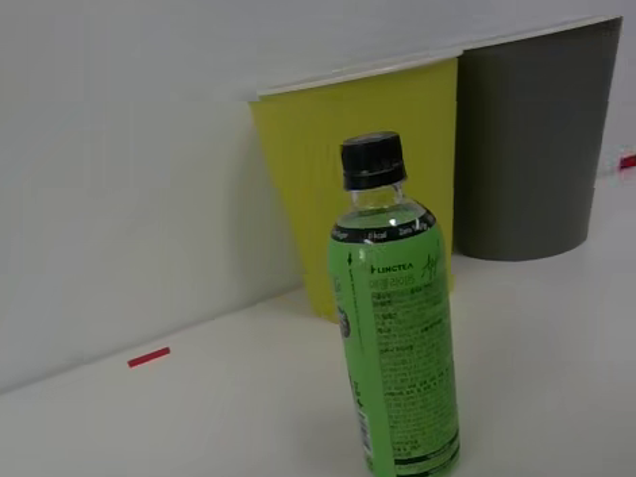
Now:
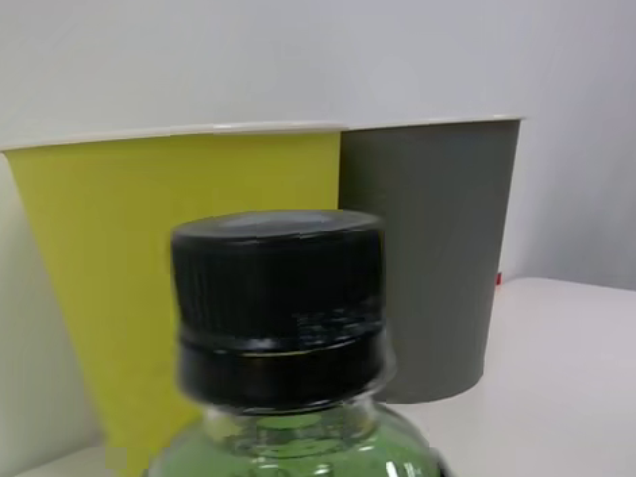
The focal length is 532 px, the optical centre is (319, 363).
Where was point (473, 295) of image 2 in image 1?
[574, 171]
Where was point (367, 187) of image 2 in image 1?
[485, 92]
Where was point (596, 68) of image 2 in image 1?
out of view
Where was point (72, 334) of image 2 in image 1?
[288, 210]
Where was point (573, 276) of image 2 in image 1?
out of view
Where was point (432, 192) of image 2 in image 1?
[536, 91]
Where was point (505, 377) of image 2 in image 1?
[607, 241]
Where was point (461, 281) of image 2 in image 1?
[562, 161]
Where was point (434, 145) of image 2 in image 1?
[536, 54]
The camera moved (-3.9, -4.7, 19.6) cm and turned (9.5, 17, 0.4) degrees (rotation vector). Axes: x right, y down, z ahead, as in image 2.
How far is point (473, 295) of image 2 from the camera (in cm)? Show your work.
Match in image 1: (574, 171)
Lens distortion: small
Corrected for the turn = (574, 171) rotated by (-9.5, -17, -0.4) degrees = (392, 277)
Disparity in x = 392 - 473 = -81 px
Pixels from centre = 392 - 319 = 73 px
Depth = (focal length * move right - pixels from centre * move ahead) / disparity = (532 * (-3.9) - 73 * 19.6) / (-81) = (-2074.8 - 1430.8) / (-81) = -3505.6 / (-81) = 43.3 cm
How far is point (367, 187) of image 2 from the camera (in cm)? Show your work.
Match in image 1: (485, 92)
Lens distortion: small
Corrected for the turn = (485, 92) rotated by (-9.5, -17, -0.4) degrees = (315, 204)
Disparity in x = 315 - 367 = -52 px
Pixels from centre = 315 - 319 = -4 px
Depth = (focal length * move right - pixels from centre * move ahead) / disparity = (532 * (-3.9) - (-4) * 19.6) / (-52) = (-2074.8 - (-78.4)) / (-52) = -1996.4 / (-52) = 38.4 cm
